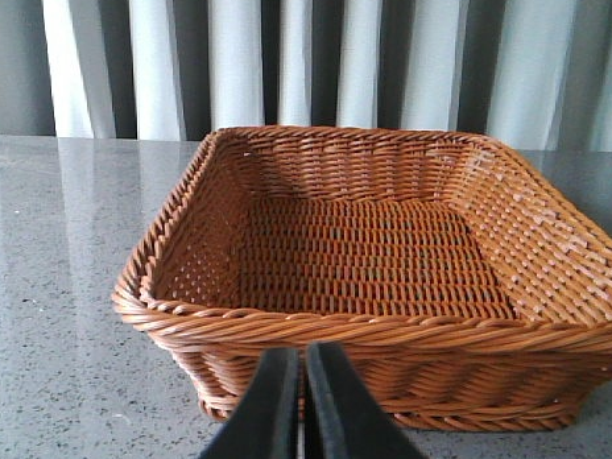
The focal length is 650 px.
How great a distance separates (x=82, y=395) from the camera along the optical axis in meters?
0.313

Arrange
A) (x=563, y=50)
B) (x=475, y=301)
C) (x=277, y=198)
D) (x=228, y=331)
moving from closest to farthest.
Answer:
(x=228, y=331), (x=475, y=301), (x=277, y=198), (x=563, y=50)

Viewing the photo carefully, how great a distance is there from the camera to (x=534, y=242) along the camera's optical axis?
0.394 metres

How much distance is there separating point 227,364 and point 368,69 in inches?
20.85

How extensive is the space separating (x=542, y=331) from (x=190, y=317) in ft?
0.438

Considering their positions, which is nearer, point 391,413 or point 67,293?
point 391,413

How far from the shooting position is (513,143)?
0.766m

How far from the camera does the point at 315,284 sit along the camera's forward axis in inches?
16.14

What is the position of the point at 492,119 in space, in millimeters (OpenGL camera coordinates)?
(221, 130, -764)

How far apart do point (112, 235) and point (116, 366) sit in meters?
0.180

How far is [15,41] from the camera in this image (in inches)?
28.89

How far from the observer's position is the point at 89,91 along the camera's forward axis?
28.66 inches

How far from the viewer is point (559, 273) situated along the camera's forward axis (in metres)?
0.356

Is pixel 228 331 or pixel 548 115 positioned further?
pixel 548 115

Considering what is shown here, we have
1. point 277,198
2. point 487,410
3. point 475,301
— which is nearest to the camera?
point 487,410

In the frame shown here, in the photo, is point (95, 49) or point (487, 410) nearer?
point (487, 410)

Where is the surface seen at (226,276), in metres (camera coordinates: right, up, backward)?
(-0.049, -0.029, -0.395)

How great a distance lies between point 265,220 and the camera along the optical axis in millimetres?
500

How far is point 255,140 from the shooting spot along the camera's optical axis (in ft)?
1.788

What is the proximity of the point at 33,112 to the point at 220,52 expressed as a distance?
236 mm

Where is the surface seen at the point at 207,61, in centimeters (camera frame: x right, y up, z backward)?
(-11.7, 20.1, -77.3)

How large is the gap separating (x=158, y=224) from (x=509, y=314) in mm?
207

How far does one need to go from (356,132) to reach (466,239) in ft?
0.444
